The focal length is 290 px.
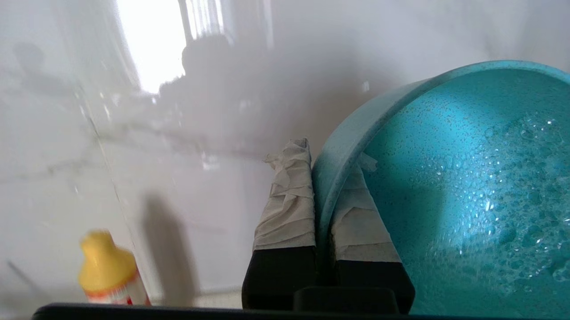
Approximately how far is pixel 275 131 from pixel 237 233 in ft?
0.546

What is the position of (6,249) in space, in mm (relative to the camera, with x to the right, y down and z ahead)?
(-393, 122, 396)

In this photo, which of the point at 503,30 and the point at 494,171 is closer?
the point at 494,171

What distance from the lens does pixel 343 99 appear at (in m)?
0.370

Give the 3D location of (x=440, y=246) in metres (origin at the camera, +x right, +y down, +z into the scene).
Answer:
(0.084, 0.047, 0.158)

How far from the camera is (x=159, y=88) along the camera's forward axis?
0.338 metres

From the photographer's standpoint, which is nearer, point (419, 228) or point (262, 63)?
point (419, 228)

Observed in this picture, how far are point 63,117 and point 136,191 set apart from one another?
12.2 centimetres

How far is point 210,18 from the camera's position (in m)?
0.317

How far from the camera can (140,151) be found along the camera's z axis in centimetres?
36.6

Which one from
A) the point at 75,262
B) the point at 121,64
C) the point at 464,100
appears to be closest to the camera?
the point at 464,100

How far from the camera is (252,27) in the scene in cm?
32.4

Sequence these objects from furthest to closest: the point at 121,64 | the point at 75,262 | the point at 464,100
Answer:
the point at 75,262, the point at 121,64, the point at 464,100

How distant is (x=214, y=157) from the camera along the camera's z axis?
1.247ft

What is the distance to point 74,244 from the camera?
406 millimetres

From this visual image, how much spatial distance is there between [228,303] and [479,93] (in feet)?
1.487

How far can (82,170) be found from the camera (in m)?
0.366

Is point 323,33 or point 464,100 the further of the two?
point 323,33

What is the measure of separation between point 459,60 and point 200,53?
320 millimetres

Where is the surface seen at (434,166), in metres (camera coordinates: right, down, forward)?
(0.077, 0.002, 0.152)

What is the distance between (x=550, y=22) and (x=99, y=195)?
2.036 feet

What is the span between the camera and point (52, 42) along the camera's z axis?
12.22 inches

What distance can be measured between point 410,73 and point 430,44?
40 mm
